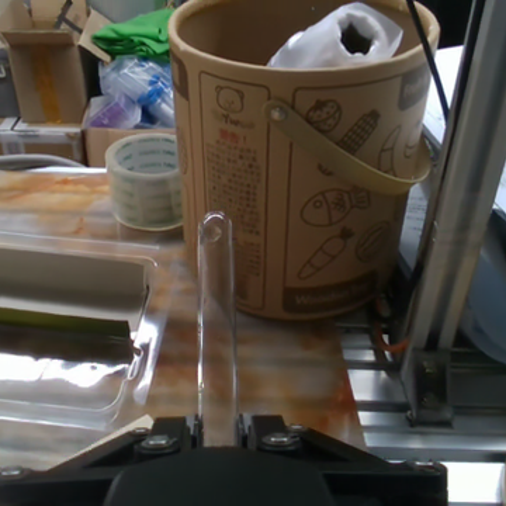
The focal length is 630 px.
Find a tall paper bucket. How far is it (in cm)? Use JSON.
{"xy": [305, 156], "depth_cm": 43.2}
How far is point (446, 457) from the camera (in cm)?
43.1
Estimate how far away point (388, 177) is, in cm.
45.2
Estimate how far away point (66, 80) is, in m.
1.800
